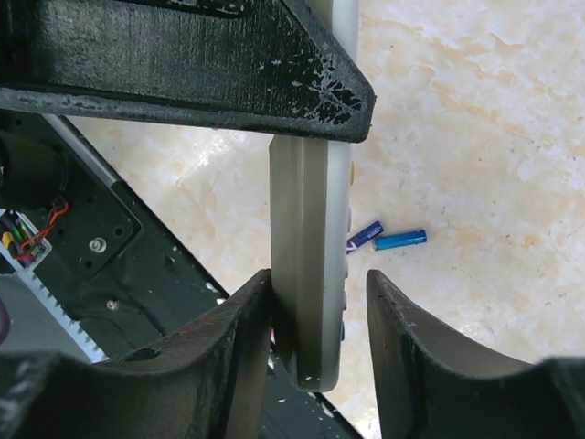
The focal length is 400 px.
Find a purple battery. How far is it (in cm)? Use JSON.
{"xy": [375, 229], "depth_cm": 31.6}
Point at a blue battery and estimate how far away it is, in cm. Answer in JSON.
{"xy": [409, 238], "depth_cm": 31.2}
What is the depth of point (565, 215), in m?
0.306
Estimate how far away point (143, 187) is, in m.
0.350
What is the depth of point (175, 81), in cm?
8.1
